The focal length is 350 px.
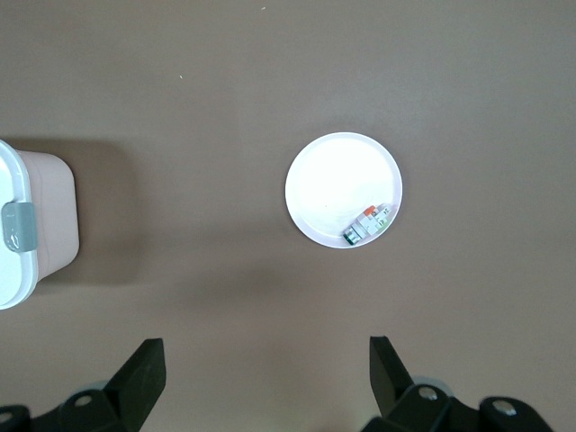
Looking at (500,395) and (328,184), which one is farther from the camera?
(500,395)

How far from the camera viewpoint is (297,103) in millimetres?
553

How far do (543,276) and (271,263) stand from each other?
45.0 centimetres

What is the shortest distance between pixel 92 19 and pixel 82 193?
28.4 centimetres

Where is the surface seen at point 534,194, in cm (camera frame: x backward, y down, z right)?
(-55.1, -3.6, 38.9)

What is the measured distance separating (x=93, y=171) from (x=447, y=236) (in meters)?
0.60

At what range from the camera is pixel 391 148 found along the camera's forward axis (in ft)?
1.82

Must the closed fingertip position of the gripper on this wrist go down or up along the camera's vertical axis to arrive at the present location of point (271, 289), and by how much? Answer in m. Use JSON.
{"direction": "down", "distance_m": 0.064}

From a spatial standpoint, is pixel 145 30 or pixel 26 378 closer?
pixel 145 30

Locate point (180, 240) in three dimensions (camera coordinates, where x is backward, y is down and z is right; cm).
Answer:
(-59.9, 4.0, -18.9)

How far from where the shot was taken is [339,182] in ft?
1.85

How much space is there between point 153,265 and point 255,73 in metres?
0.37

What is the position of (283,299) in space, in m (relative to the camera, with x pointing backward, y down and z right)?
(-0.603, 0.141, -0.012)

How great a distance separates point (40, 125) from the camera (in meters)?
0.58

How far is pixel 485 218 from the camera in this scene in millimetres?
561

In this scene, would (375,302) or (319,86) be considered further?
(375,302)

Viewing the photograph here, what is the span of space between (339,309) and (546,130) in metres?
0.43

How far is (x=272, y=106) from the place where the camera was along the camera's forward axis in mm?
557

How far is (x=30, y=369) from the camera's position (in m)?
0.65

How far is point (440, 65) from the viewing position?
532 millimetres

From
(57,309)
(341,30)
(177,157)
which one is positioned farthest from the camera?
(57,309)

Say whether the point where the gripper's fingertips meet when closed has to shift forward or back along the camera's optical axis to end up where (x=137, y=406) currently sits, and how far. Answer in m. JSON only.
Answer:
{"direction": "back", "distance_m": 0.041}

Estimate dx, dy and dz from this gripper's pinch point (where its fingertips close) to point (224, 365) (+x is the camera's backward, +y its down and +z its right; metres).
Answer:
(-0.464, 0.209, -0.108)

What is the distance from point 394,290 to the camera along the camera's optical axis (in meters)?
0.59

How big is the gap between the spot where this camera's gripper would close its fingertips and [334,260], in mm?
432

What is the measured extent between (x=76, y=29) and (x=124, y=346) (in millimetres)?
548

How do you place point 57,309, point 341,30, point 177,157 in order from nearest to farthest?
point 341,30, point 177,157, point 57,309
